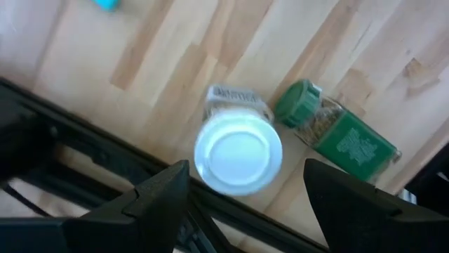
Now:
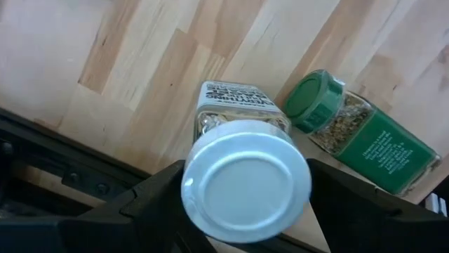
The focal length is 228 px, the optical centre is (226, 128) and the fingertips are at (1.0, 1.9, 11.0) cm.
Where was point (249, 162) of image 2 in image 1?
[240, 136]
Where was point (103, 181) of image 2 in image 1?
[126, 163]
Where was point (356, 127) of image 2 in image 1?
[331, 125]
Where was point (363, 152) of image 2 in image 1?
[336, 146]
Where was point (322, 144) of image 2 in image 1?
[305, 139]
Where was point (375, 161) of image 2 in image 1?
[347, 153]
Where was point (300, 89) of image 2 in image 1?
[288, 93]
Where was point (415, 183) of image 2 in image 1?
[381, 174]
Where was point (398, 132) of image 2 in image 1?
[364, 130]
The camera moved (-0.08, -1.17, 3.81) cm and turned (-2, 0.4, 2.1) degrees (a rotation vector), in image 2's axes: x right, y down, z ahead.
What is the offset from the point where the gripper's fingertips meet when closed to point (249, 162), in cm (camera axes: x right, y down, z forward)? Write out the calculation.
In image 1: (240, 136)
Lens distortion: small
With the camera's turn undone = (240, 136) rotated by (2, -0.4, -2.1) degrees = (239, 128)
Parallax in y = 128 − 162 = -34 px
Pixels from centre = 128 − 128 = 0 px
Depth = (focal length × move down − pixels from centre × move ahead) ÷ parallax = (228 × (-1.17) − 0 × 3.81) ÷ (-34) = (-266.76 − 0) ÷ (-34) = -266.76 ÷ (-34) = 7.8 cm
Right of the camera = (x − centre x) × depth ÷ focal length = (249 − 226) × 7.8 ÷ 228 = 0.8 cm
Down from the camera = (y − centre y) × depth ÷ focal length = (162 − 128) × 7.8 ÷ 228 = 1.2 cm
From the fingertips = (right, down, depth) − fingertips = (0.8, 1.2, 7.8) − (1.0, 1.9, 11.0) = (-0.2, -0.7, -3.2) cm
Is that point where the fingertips would close? maybe
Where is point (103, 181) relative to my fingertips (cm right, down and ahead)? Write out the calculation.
In image 1: (126, 163)
Lens distortion: small
With the camera's turn undone = (126, 163) rotated by (2, -0.4, -2.1) degrees = (126, 159)
Parallax in x = 126 − 103 = 23 px
Pixels from centre = 126 − 226 = -100 px
Depth = (focal length × move right − pixels from centre × move ahead) ÷ parallax = (228 × (-0.08) − (-100) × 3.81) ÷ 23 = (-18.24 − (-381)) ÷ 23 = 362.76 ÷ 23 = 15.8 cm
Right of the camera = (x − centre x) × depth ÷ focal length = (103 − 226) × 15.8 ÷ 228 = -8.5 cm
Down from the camera = (y − centre y) × depth ÷ focal length = (181 − 128) × 15.8 ÷ 228 = 3.7 cm
From the fingertips = (right, down, depth) − fingertips = (-8.5, 3.7, 15.8) − (1.0, 1.9, 11.0) = (-9.5, 1.8, 4.8) cm
Is that point where the fingertips would close? no
